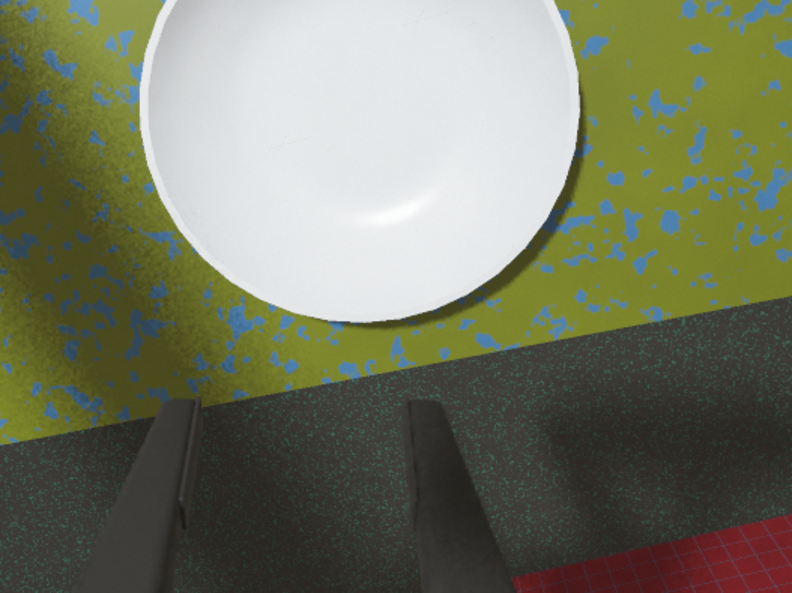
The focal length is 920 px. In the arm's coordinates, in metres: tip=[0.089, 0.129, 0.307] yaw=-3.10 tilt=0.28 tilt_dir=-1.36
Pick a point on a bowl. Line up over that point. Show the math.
Bowl: at (359, 104)
Spot straight below the gripper: (344, 144)
Offset right in the picture: about 0.007 m
Offset up in the picture: about 0.016 m
Picture right, in the arm's axes = (cos(yaw), sin(yaw)) = (cos(-3.10), sin(-3.10)) = (-0.999, -0.042)
Picture up, in the arm's axes = (-sin(yaw), cos(yaw)) = (0.042, -0.999)
Move = offset right * picture right + offset up * picture up = 0.007 * (-0.999, -0.042) + 0.016 * (0.042, -0.999) = (-0.006, -0.016) m
Goal = tip + move = (0.089, 0.129) + (-0.006, -0.016) = (0.083, 0.113) m
Distance to move = sqrt((-0.006)^2 + (-0.016)^2) = 0.017 m
Lined up before moving (within 0.02 m)? 0.017 < 0.02, so yes
